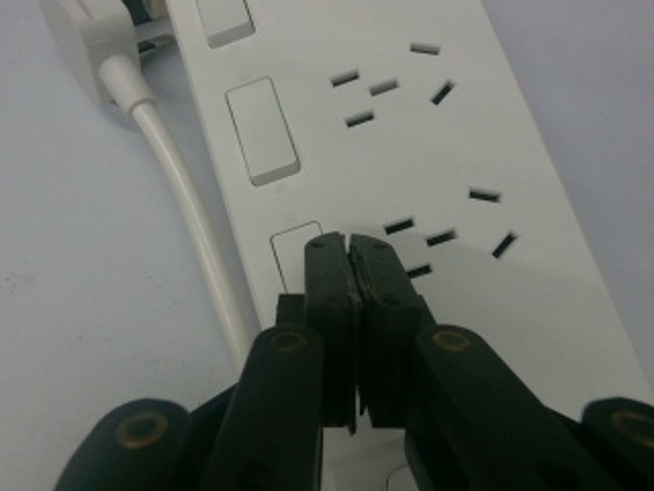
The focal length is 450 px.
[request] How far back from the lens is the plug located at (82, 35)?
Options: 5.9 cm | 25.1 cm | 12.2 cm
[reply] 12.2 cm
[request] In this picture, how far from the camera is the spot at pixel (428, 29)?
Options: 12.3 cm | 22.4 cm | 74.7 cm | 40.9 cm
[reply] 12.3 cm
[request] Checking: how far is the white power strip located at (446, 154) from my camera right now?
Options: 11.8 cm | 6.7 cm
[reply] 11.8 cm
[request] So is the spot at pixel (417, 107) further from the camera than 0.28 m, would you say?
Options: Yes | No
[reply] No
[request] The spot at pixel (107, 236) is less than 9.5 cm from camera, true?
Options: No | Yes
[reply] No
